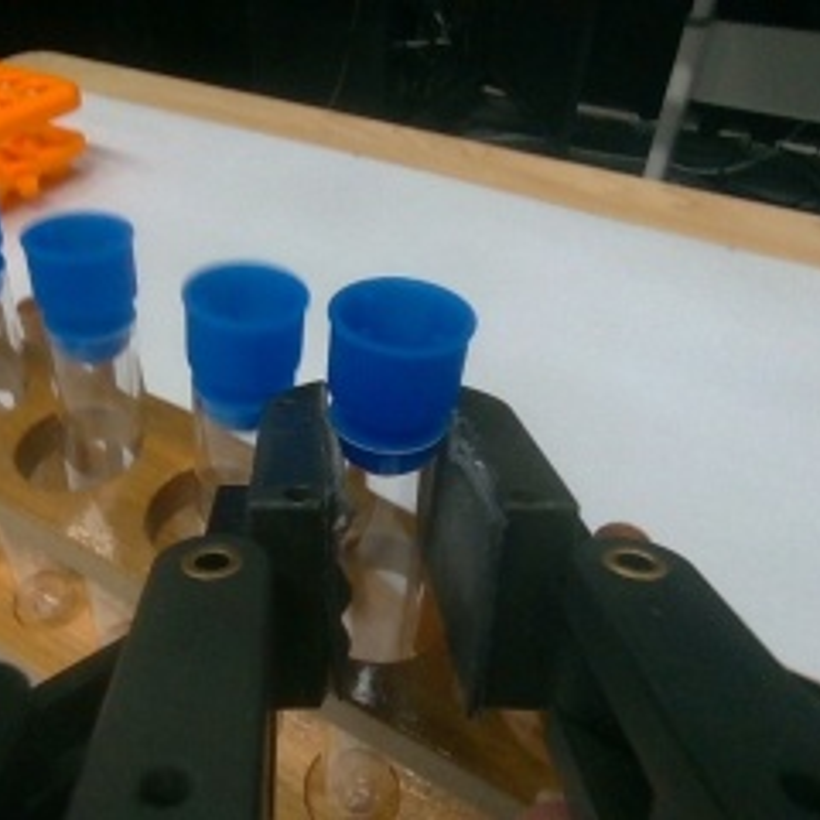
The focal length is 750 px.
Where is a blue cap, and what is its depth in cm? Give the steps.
Position in the image: (404, 322)
Edge pixels: (401, 278), (401, 469)
Size in the image = 469 - 278 = 191 px
Actual size ≈ 1.9 cm
Distance from the camera = focal length × actual size / size in the image = 750 × 1.9 / 191 = 7.5 cm
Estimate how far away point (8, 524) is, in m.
0.128
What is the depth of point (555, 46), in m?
1.590
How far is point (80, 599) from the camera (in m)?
0.191
